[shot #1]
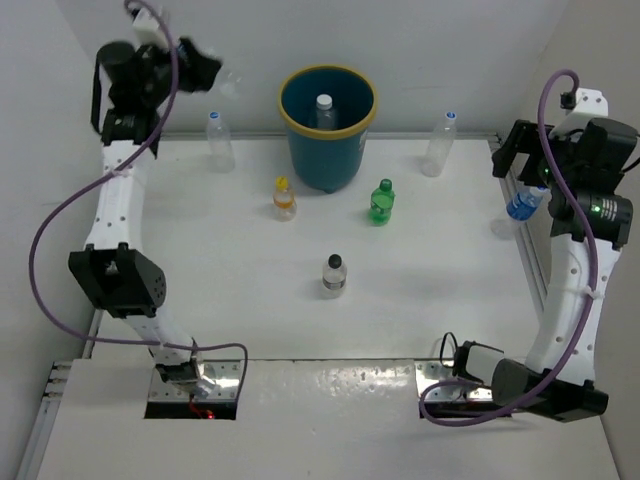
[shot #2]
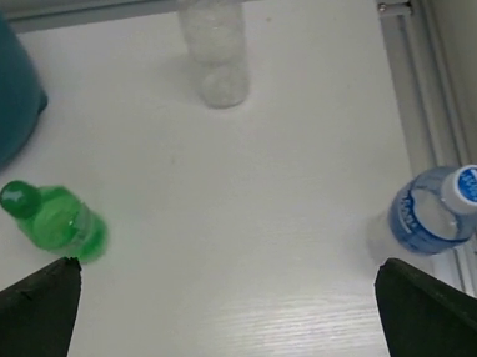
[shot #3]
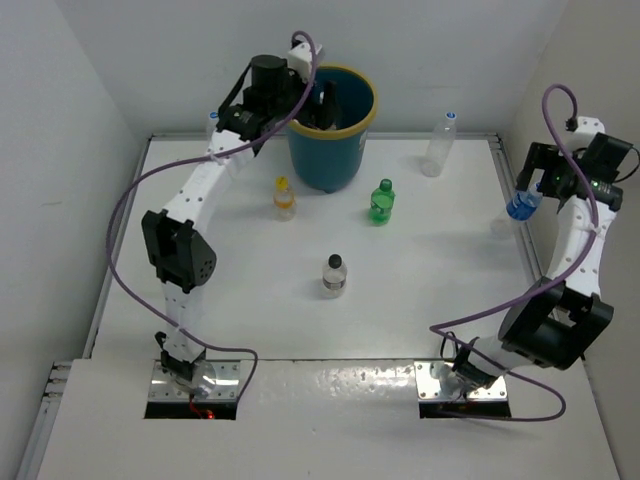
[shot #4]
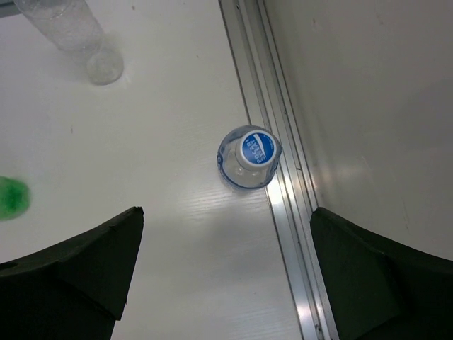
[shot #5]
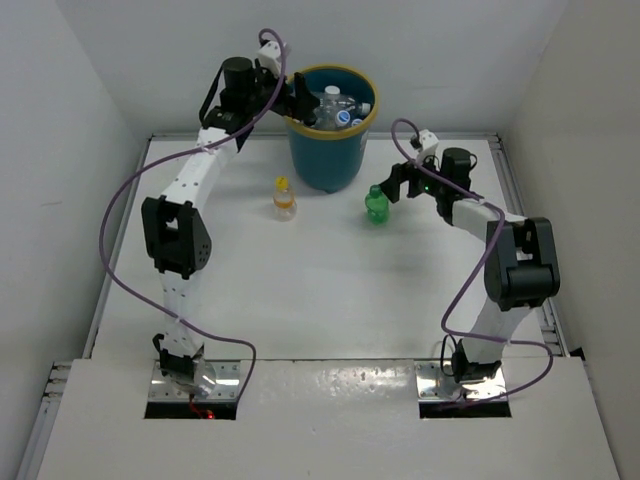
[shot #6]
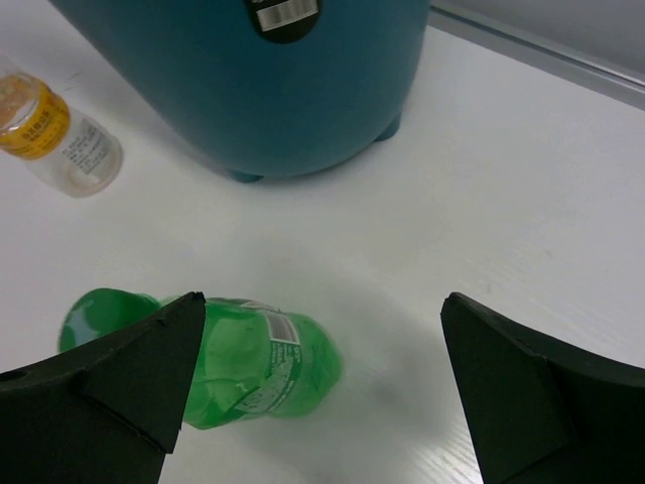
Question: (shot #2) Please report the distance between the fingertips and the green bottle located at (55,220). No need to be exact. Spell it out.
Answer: three hundred forty-nine millimetres

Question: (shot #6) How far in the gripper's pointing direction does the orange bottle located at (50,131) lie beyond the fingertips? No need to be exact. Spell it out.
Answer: one hundred seventy-two millimetres

